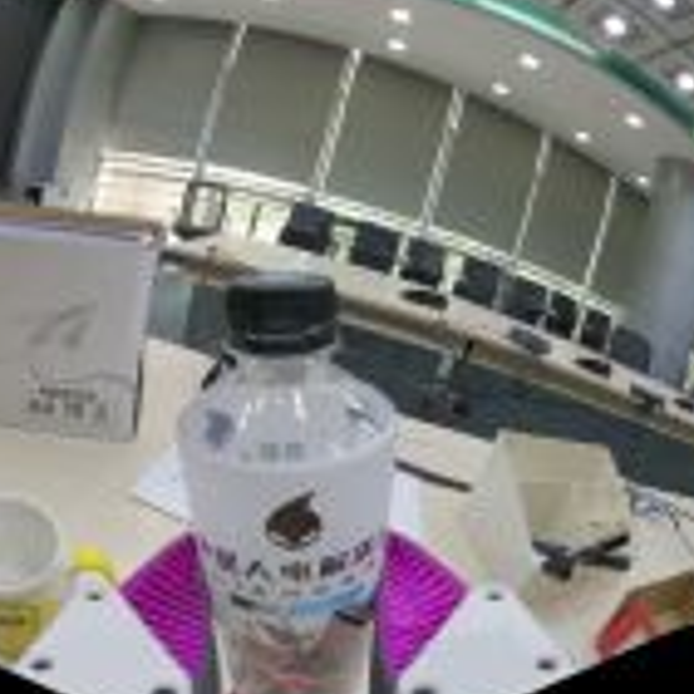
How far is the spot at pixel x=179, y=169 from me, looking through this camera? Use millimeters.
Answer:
4321 millimeters.
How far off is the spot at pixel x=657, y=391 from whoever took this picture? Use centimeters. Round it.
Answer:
213 centimeters.
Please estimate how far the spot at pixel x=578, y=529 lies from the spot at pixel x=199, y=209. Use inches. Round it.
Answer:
184 inches.
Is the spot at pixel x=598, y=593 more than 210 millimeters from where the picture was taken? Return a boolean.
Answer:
True
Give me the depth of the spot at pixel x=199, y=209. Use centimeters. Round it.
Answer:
434 centimeters.
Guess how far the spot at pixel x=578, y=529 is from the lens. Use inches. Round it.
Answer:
16 inches.
